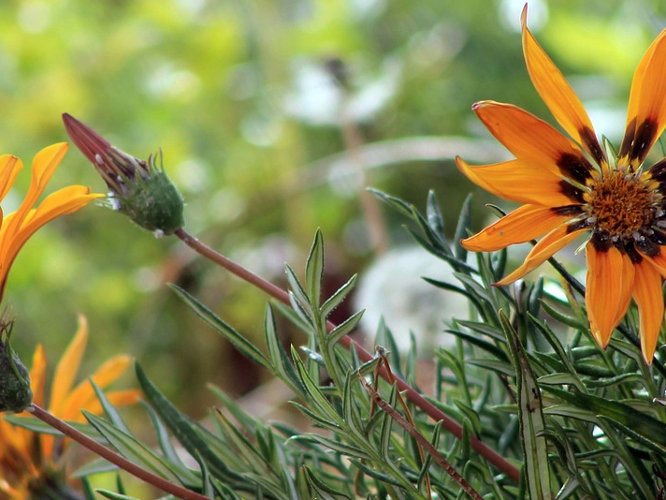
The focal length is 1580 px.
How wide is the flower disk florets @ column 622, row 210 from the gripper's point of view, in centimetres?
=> 1.6 centimetres
